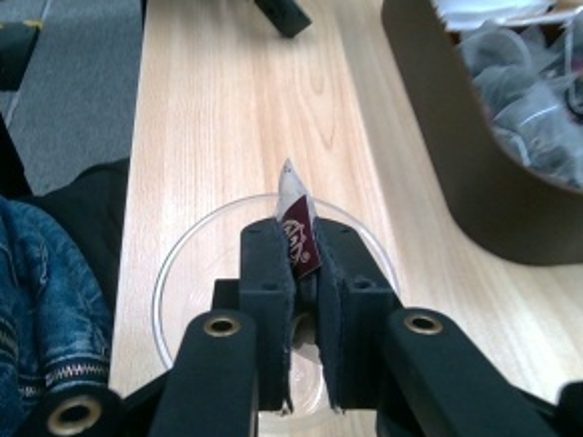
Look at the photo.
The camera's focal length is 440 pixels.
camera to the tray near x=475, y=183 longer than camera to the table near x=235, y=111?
nope
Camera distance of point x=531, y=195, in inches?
about 7.7 inches
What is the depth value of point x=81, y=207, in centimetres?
about 34.9 centimetres
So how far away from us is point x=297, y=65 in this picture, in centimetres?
about 31.6 centimetres
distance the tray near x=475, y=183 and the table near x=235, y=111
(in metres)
about 0.155 metres
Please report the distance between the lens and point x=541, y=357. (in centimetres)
about 21.0 centimetres
